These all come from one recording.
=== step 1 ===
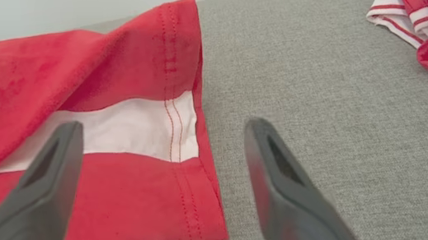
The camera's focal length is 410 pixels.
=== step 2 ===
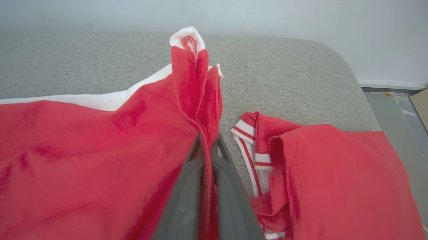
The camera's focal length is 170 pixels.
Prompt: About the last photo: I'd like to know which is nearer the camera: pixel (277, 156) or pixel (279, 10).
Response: Pixel (277, 156).

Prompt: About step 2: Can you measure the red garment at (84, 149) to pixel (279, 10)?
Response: About 0.450 m.

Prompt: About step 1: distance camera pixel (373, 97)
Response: About 0.262 m.

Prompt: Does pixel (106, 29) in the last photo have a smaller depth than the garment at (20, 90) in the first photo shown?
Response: Nope.

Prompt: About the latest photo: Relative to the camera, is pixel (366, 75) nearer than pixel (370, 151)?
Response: Nope.

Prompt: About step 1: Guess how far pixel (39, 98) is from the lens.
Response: About 0.214 m.

